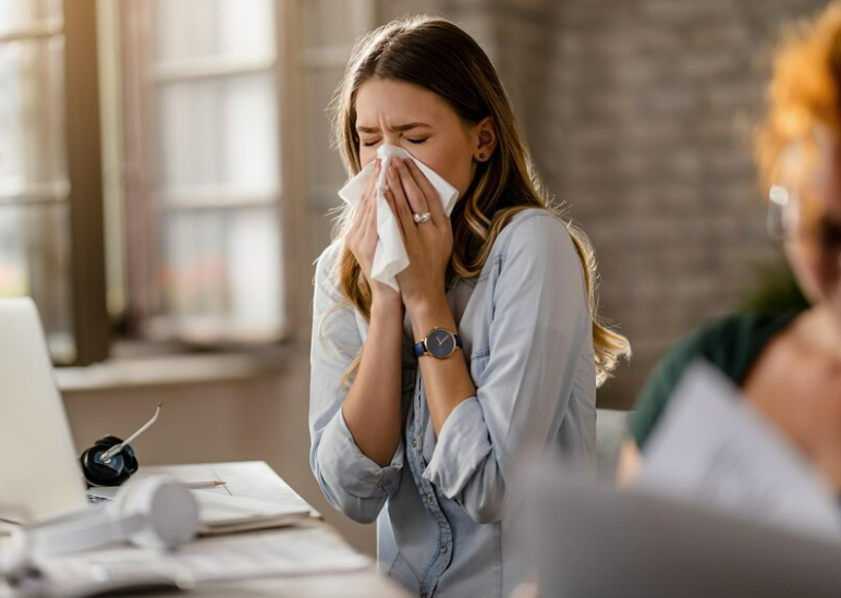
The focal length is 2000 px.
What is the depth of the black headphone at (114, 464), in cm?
218.6
